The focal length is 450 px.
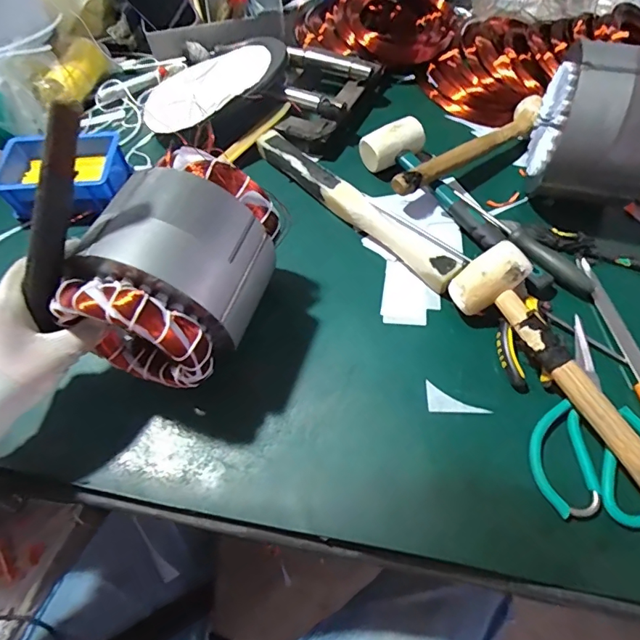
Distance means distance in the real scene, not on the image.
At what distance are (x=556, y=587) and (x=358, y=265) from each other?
34.4cm

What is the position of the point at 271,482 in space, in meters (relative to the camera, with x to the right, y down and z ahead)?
(-0.043, 0.142, 0.390)

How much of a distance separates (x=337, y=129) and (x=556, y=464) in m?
0.474

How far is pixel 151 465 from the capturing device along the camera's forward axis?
0.404 metres

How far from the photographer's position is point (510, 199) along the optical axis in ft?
1.802

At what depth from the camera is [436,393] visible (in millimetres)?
424

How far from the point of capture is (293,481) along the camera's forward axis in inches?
15.33

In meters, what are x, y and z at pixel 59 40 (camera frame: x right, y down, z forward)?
(-0.363, -0.390, 0.622)

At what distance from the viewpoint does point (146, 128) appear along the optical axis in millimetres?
644

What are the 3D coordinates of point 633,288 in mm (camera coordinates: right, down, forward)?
(337, -34, 479)

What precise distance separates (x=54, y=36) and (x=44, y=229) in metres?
0.462

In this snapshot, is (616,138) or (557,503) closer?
(557,503)

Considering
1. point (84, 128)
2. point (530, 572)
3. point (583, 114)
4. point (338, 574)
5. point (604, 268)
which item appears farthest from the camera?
point (338, 574)

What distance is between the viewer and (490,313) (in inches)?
17.98

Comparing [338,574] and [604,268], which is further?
[338,574]

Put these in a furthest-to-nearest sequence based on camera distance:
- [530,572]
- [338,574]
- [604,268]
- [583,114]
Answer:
1. [338,574]
2. [604,268]
3. [583,114]
4. [530,572]

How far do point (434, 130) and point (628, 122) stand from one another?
0.266 m

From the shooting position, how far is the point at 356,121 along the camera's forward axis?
25.11 inches

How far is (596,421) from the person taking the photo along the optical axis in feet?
1.243

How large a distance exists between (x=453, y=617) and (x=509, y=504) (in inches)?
7.05

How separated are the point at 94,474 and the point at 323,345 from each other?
240 millimetres

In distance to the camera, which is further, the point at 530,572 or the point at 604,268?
the point at 604,268

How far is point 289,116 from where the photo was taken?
1.991 ft
